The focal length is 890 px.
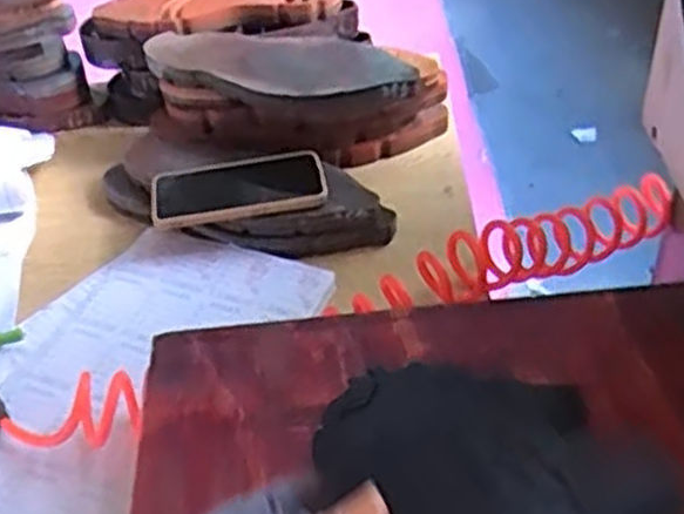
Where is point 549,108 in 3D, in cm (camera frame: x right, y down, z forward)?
(55.7, -39.8, 245.0)

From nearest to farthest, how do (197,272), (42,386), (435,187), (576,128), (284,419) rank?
(284,419)
(42,386)
(197,272)
(435,187)
(576,128)

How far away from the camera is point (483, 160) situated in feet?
6.86

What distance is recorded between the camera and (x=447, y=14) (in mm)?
2830

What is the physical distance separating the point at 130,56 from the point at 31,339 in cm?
37.5

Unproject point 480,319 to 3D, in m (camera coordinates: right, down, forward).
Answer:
(0.095, 0.043, 0.615)

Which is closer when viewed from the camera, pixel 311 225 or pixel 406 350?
pixel 406 350

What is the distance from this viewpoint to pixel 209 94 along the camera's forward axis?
918 mm

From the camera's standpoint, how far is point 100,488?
61.9 cm

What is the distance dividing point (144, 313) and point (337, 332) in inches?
8.97

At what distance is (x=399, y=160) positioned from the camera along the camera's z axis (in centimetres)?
96.0

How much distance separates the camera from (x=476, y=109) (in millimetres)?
2437

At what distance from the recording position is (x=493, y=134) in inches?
91.18

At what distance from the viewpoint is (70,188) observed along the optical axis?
95.9 centimetres

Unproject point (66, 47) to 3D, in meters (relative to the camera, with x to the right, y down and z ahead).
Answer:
(-0.314, -0.239, 1.005)

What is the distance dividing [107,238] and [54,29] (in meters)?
0.25

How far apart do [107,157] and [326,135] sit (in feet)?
0.83

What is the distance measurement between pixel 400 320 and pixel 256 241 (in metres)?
0.24

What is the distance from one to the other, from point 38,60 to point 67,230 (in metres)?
0.22

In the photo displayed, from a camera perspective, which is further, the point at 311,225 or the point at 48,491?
the point at 311,225

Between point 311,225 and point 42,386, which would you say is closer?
point 42,386

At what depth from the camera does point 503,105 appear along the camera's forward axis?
97.04 inches

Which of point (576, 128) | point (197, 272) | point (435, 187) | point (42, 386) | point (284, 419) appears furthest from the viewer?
point (576, 128)
